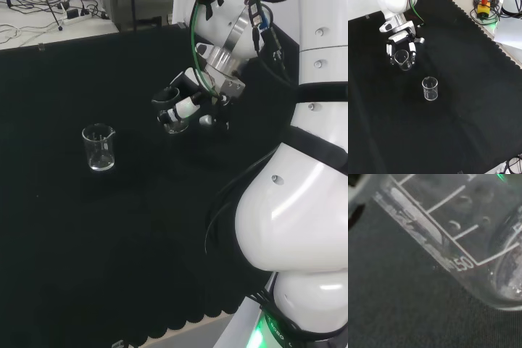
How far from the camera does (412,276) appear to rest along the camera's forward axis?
21.6cm

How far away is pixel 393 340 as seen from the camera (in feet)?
0.631

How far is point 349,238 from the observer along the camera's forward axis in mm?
275

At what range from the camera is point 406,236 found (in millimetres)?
243

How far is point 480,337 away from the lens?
17.0 cm

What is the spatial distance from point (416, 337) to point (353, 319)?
1.70 inches

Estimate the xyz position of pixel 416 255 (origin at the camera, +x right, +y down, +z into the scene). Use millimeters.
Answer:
(-9, -2, 226)

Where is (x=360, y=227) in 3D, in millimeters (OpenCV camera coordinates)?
(-44, -20, 277)

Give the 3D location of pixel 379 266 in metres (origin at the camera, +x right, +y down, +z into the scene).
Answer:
(-0.027, 0.003, 0.236)

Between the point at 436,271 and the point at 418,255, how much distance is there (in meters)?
0.019

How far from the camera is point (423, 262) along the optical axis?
0.718 ft

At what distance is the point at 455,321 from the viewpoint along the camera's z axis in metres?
0.182

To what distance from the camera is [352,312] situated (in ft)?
0.728

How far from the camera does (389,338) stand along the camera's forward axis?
0.639 ft
